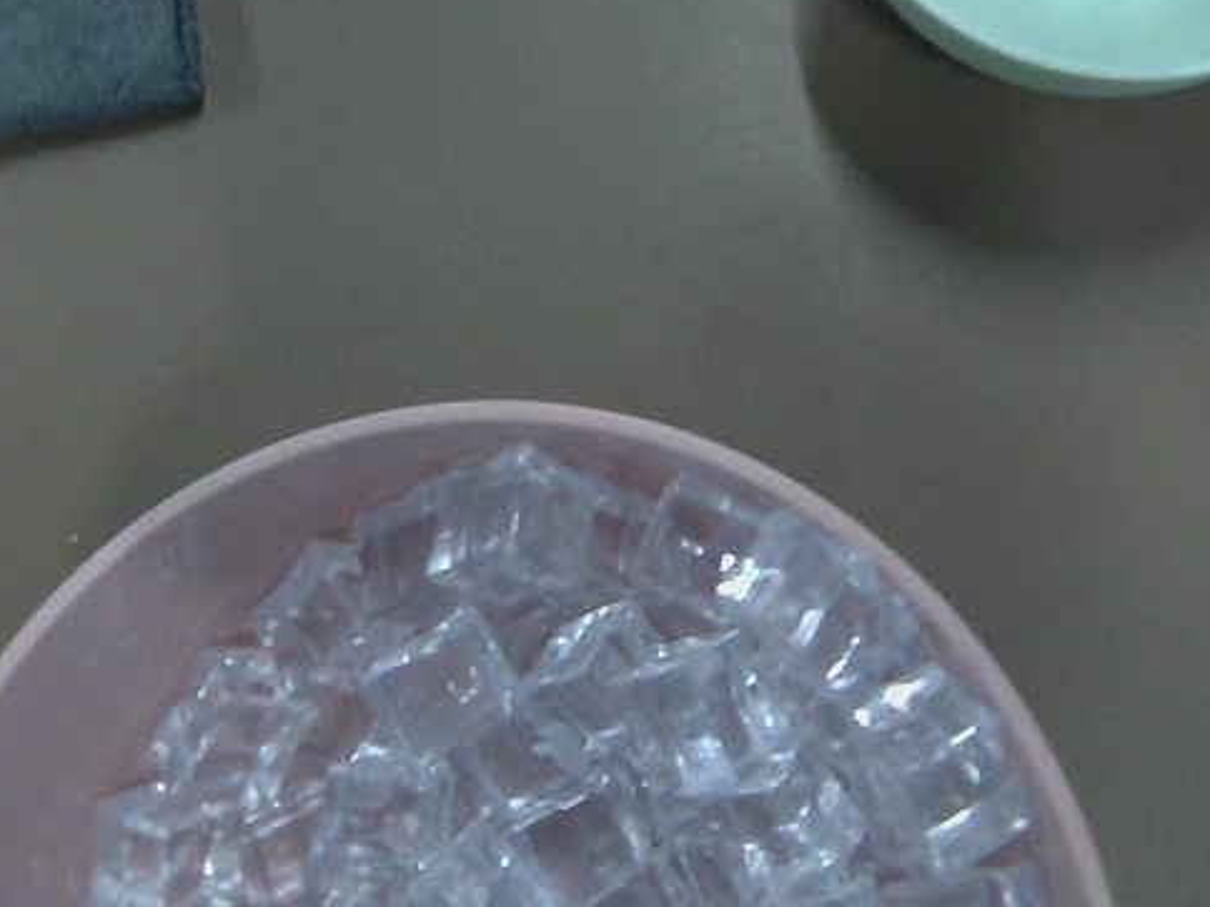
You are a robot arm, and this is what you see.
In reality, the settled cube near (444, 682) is 1 inch wide.
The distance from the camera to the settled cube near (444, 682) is 9 inches.
